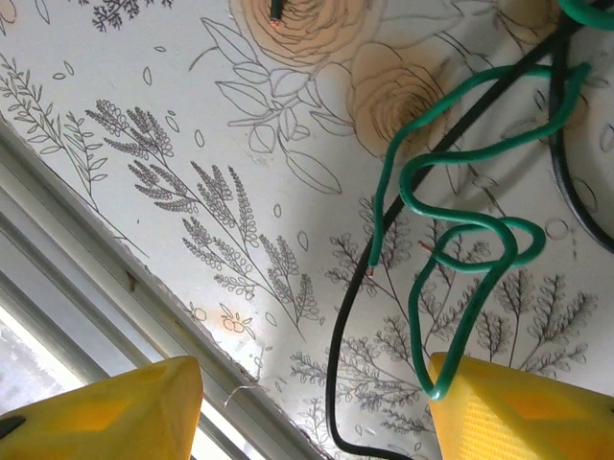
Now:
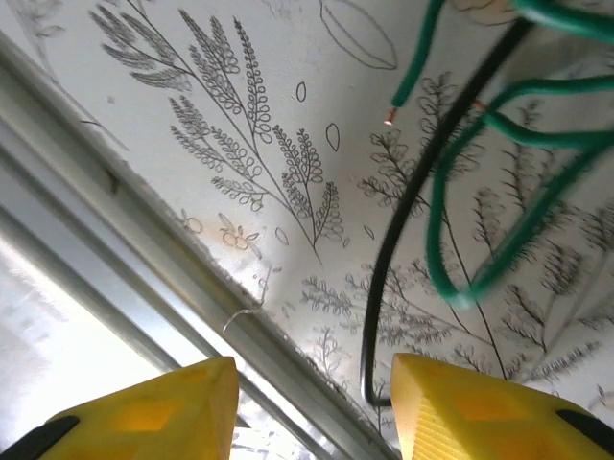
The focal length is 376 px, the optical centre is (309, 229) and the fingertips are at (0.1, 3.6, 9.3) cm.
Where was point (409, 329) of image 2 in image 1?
[383, 394]
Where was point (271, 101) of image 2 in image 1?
[256, 217]
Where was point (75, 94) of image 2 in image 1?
[110, 218]
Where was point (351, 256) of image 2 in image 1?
[327, 332]
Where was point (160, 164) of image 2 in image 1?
[173, 267]
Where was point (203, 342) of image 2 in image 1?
[205, 421]
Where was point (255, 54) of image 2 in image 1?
[244, 187]
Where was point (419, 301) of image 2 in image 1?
[388, 367]
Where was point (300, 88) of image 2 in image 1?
[277, 208]
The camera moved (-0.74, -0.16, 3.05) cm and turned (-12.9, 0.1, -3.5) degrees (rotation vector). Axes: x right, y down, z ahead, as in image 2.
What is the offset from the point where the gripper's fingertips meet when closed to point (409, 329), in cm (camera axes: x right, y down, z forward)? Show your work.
In image 1: (383, 394)
Lens distortion: small
With the camera's turn undone = (383, 394) rotated by (12.9, -0.1, 3.5) degrees = (370, 304)
Disparity in x = 370 - 409 = -39 px
Pixels from centre = 370 - 309 = 61 px
Depth = (focal length * move right - pixels from centre * move ahead) / disparity = (376 * (-0.74) - 61 * 3.05) / (-39) = (-278.24 - 186.05) / (-39) = -464.29 / (-39) = 11.9 cm
Right of the camera = (x - centre x) * depth / focal length = (409 - 309) * 11.9 / 376 = 3.2 cm
Down from the camera = (y - centre y) * depth / focal length = (329 - 229) * 11.9 / 376 = 3.2 cm
From the fingertips = (right, down, depth) - fingertips = (3.2, 3.2, 11.9) - (0.1, 3.6, 9.3) = (3.1, -0.4, 2.6) cm
Between the fingers? no
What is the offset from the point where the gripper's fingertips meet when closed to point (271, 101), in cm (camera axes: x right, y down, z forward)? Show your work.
In image 1: (256, 217)
Lens distortion: small
With the camera's turn undone = (256, 217) rotated by (12.9, -0.1, 3.5) degrees = (257, 127)
Disparity in y = 127 - 101 = 26 px
Pixels from centre = 127 - 229 = -102 px
Depth = (focal length * move down - pixels from centre * move ahead) / disparity = (376 * (-0.16) - (-102) * 3.05) / 26 = (-60.16 - (-311.1)) / 26 = 250.94 / 26 = 9.7 cm
Right of the camera = (x - centre x) * depth / focal length = (271 - 309) * 9.7 / 376 = -1.0 cm
Down from the camera = (y - centre y) * depth / focal length = (101 - 229) * 9.7 / 376 = -3.3 cm
From the fingertips = (right, down, depth) - fingertips = (-1.0, -3.3, 9.7) - (0.1, 3.6, 9.3) = (-1.1, -6.9, 0.4) cm
Between the fingers? no
